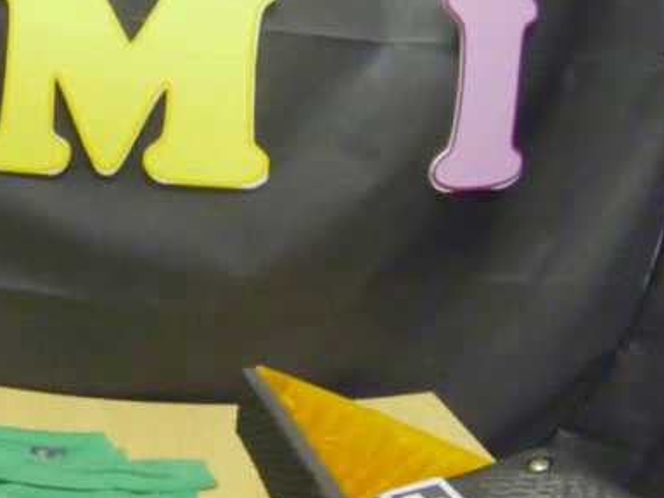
The distance between the lens and the surface at (97, 215) is 616 millimetres.
The surface at (427, 313) appears at a camera distance of 806 millimetres.
The surface at (192, 434) appears at a camera distance of 677 millimetres.
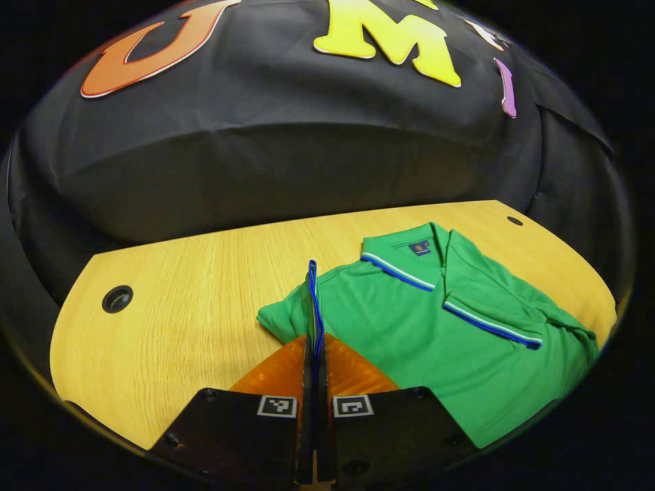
The distance between the lens and the surface at (271, 89) is 227 millimetres.
The surface at (154, 257) appears at a camera distance of 255 millimetres.
The surface at (192, 128) appears at a camera distance of 220 millimetres.
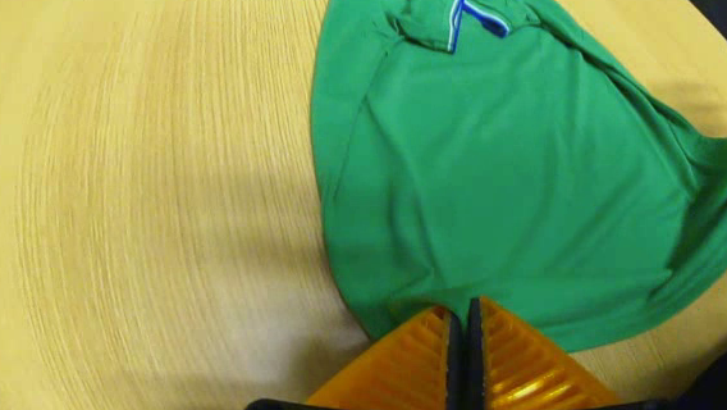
The distance between the lens and the surface at (218, 57) is 264 millimetres.
The surface at (586, 185) appears at a camera distance of 248 millimetres.
The surface at (478, 191) appears at a camera distance of 237 millimetres.
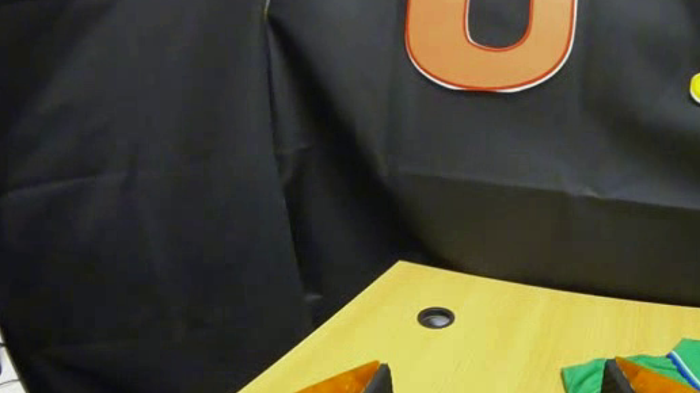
The distance between the lens and the surface at (554, 148) is 555 millimetres.
The surface at (327, 231) appears at a camera distance of 840 millimetres.
The surface at (179, 334) appears at a camera distance of 729 millimetres.
